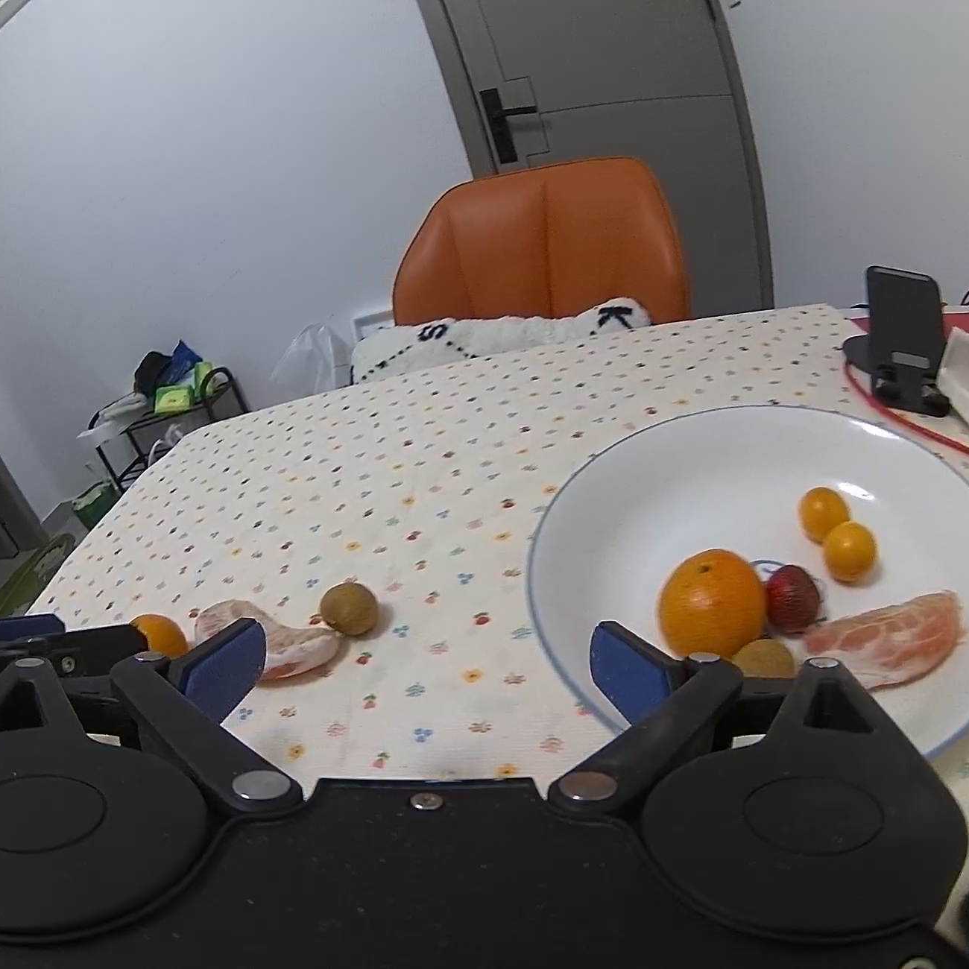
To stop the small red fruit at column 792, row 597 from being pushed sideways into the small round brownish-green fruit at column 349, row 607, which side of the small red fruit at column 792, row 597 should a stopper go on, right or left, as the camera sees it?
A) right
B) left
B
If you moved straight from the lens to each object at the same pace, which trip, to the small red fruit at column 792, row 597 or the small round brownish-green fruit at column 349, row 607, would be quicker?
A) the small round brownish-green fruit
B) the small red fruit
B
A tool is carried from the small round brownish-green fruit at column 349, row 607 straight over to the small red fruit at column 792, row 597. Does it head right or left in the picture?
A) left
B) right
B
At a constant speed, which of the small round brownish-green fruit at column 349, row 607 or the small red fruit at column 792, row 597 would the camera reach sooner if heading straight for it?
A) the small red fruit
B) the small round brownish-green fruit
A
